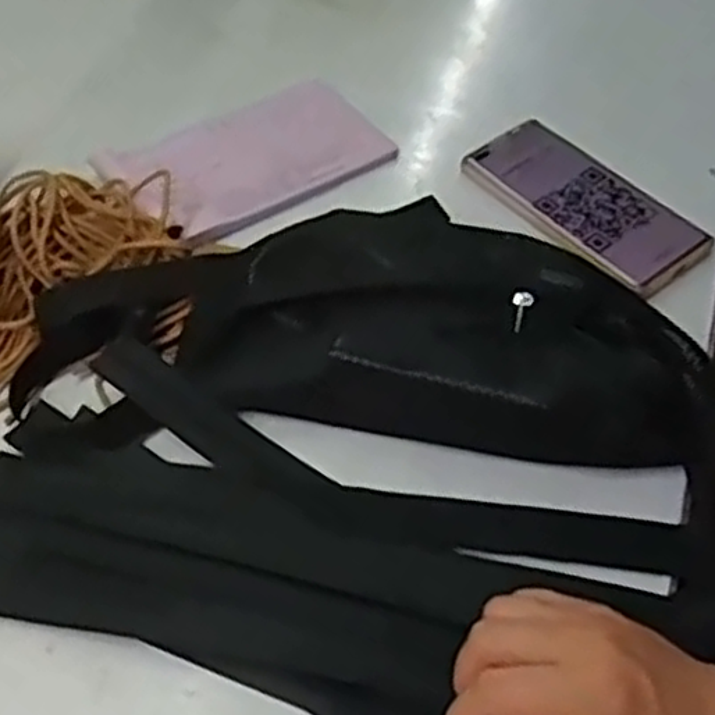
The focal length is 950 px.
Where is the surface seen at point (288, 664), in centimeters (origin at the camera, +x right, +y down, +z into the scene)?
(-3.2, 14.2, 44.6)

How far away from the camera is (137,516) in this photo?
19.13 inches

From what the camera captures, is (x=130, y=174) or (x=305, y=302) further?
(x=130, y=174)

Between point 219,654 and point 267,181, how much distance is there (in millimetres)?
330

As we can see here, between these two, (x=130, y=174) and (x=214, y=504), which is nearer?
(x=214, y=504)

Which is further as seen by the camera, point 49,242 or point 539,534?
point 49,242

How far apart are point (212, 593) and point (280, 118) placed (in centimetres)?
37.0

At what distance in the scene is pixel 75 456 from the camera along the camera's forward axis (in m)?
0.505

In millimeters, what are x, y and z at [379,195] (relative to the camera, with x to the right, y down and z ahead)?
(15, -113, 661)

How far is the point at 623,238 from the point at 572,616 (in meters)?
0.292

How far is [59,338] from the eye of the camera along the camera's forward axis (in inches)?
21.67

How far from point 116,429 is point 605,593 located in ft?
0.877

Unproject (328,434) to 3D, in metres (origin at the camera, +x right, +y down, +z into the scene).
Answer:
(-0.016, 0.043, 0.528)

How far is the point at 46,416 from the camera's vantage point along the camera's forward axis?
1.726 ft

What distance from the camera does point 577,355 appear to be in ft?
1.631

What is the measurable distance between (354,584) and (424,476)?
3.00 inches

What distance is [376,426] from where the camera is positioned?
52.9cm

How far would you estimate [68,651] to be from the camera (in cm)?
44.6

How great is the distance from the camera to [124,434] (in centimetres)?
51.7

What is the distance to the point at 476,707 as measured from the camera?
0.395 meters

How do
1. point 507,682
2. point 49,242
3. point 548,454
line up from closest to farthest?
point 507,682
point 548,454
point 49,242

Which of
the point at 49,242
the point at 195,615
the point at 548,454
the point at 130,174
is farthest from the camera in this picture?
the point at 130,174

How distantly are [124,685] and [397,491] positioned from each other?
0.166 metres
